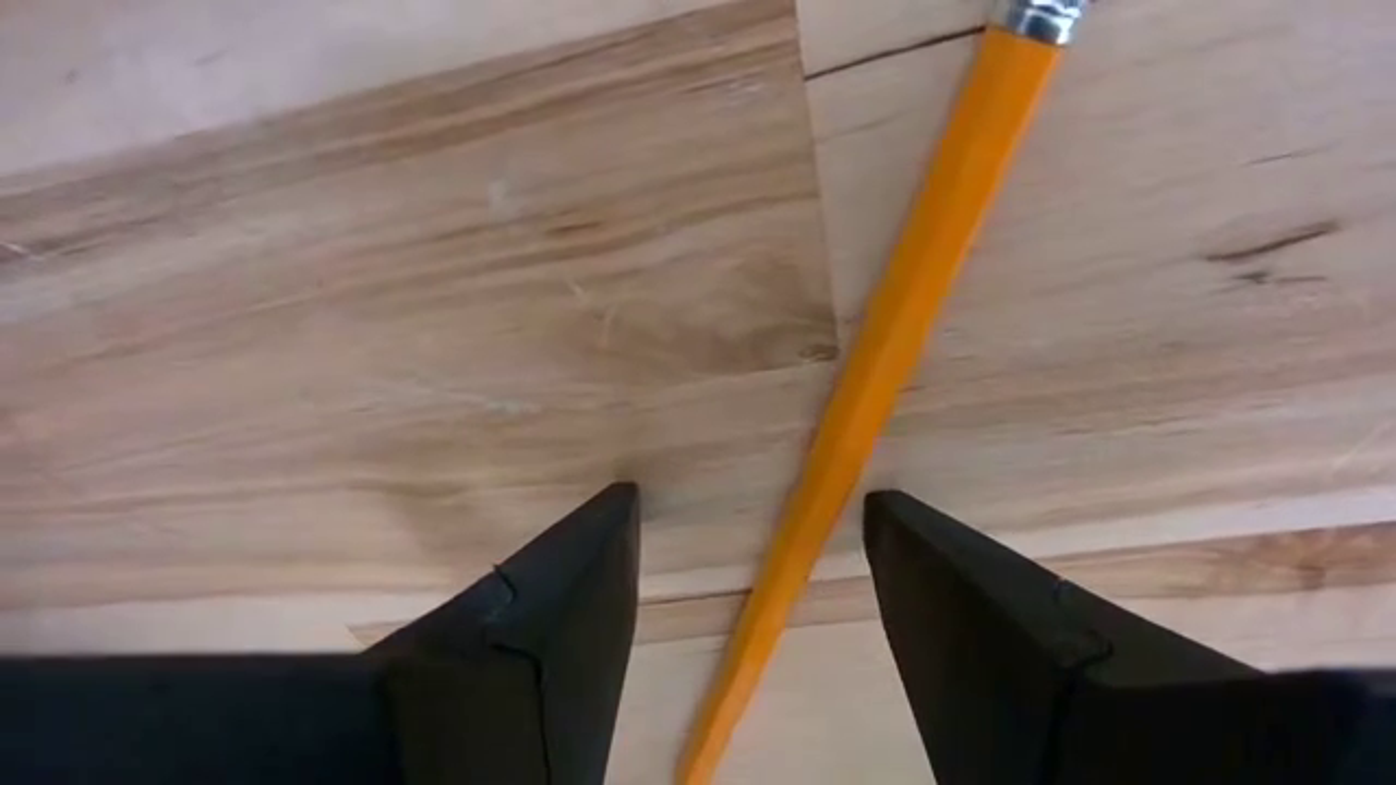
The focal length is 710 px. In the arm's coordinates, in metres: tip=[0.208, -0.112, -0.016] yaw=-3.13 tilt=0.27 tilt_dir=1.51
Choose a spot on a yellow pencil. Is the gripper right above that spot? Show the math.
Yellow pencil: pixel (801, 533)
Where the gripper would land: (768, 521)
Offset right in the image ~ 0.004 m
Offset up in the image ~ 0.003 m
Image right, in the arm's axes = (cos(yaw), sin(yaw)) = (cos(-3.13), sin(-3.13)) = (-1.000, -0.012)
Image up, in the arm's axes = (-sin(yaw), cos(yaw)) = (0.012, -1.000)
Move = offset right * image right + offset up * image up = 0.004 * (-1.000, -0.012) + 0.003 * (0.012, -1.000) = (-0.004, -0.003) m
Goal = tip + move = (0.208, -0.112) + (-0.004, -0.003) = (0.204, -0.115) m
Length of the move = sqrt((-0.004)**2 + (-0.003)**2) = 0.005 m
Lined up (within 0.02 m)? 0.005 < 0.02, so yes
